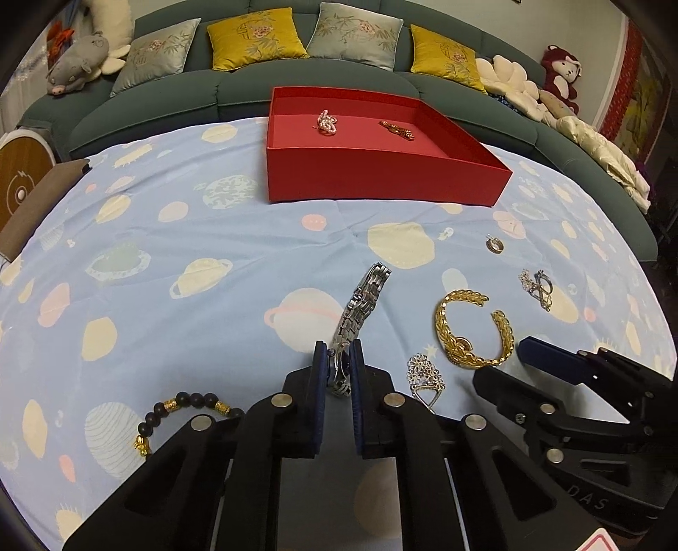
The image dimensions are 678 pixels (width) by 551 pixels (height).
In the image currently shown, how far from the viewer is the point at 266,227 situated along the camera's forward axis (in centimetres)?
18.7

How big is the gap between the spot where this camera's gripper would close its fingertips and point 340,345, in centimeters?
0.7

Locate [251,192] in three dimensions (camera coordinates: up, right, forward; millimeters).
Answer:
(80, -77, 210)

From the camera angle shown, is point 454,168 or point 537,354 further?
point 454,168

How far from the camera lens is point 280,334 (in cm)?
14.0

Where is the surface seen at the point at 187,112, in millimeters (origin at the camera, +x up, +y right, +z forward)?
(563, -499, 609)

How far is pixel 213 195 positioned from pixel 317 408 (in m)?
0.205

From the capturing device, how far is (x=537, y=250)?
0.721 feet

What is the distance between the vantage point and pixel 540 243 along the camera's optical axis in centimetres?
22.8

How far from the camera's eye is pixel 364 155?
0.180 m

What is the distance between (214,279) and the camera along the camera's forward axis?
154mm

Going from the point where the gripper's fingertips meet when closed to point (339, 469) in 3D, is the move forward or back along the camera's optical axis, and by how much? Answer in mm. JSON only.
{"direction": "back", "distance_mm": 29}

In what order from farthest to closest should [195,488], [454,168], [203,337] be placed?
[454,168], [203,337], [195,488]

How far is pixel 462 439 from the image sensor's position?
6.0 centimetres

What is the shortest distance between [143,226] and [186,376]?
0.143 meters

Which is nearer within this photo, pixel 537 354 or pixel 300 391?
pixel 300 391

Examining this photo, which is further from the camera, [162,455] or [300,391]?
[300,391]

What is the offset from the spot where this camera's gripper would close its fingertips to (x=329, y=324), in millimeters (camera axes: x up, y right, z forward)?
(13, -6, 16)

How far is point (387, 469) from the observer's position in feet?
0.337

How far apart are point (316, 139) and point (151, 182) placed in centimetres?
19.9

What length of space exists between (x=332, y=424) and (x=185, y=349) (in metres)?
0.088

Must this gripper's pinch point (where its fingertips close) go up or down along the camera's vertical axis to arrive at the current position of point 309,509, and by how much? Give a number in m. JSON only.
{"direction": "down", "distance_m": 0.069}

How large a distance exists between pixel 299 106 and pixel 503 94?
130.9cm

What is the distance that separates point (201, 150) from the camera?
253 mm

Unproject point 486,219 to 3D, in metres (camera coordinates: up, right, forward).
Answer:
(0.067, 0.149, 0.234)

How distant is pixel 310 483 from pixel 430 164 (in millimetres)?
235

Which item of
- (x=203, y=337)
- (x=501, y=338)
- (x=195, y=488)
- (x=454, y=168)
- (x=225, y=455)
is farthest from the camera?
(x=454, y=168)
